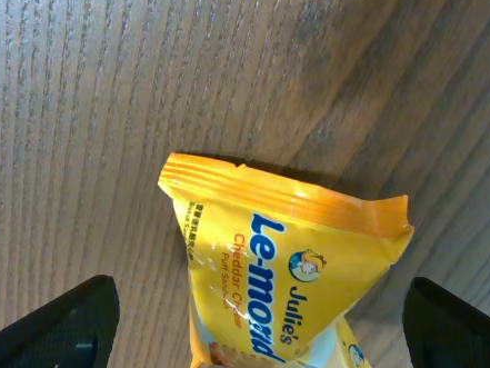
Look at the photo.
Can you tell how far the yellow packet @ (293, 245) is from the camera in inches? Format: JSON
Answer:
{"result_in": 3.5}
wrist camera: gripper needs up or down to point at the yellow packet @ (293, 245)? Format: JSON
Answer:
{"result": "up"}
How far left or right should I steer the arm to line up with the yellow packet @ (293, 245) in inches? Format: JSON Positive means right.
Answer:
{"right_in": 0.4}
